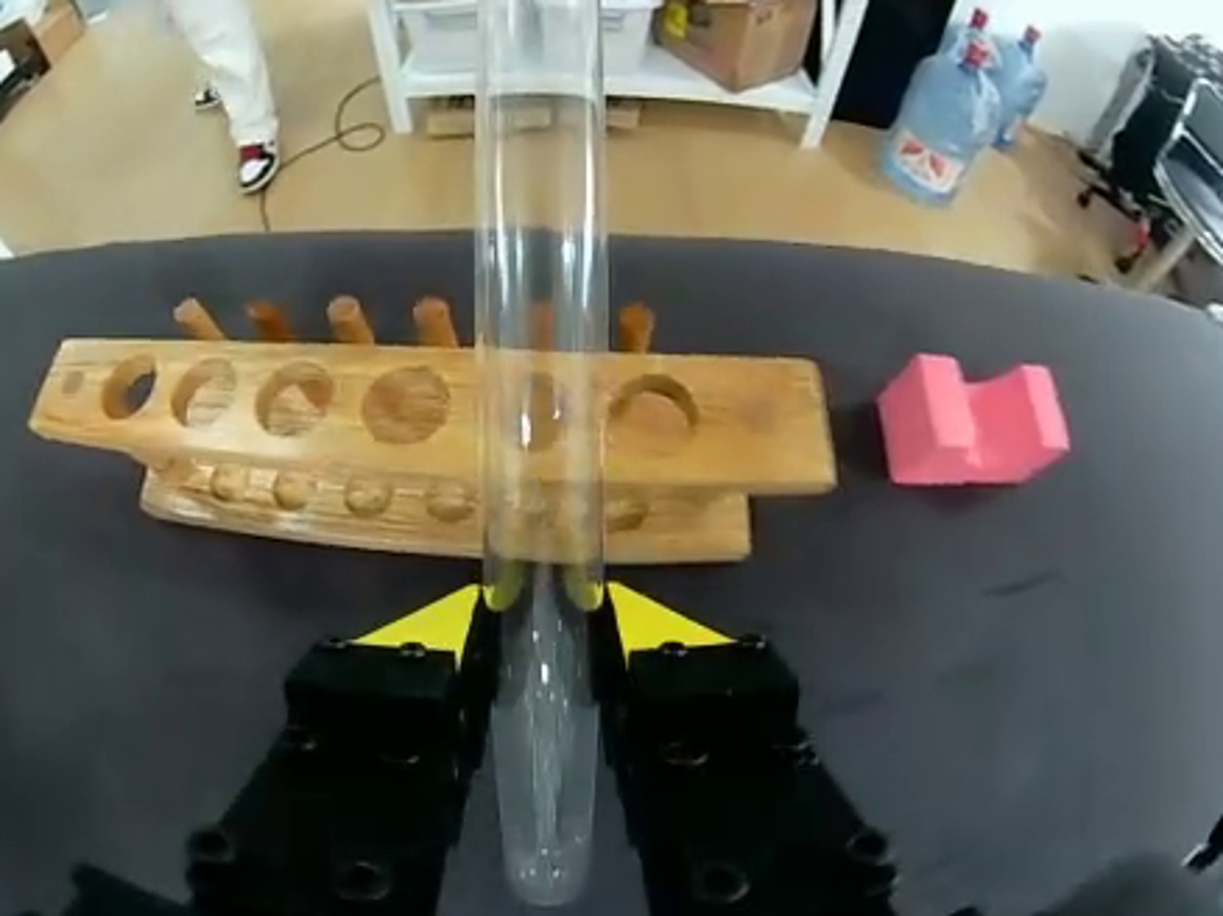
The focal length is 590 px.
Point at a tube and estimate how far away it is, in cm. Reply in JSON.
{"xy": [537, 118], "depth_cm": 9.0}
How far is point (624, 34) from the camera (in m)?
1.228
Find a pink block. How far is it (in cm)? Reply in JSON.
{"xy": [953, 431], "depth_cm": 18.9}
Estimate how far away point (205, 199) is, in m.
1.435
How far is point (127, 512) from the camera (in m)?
0.205
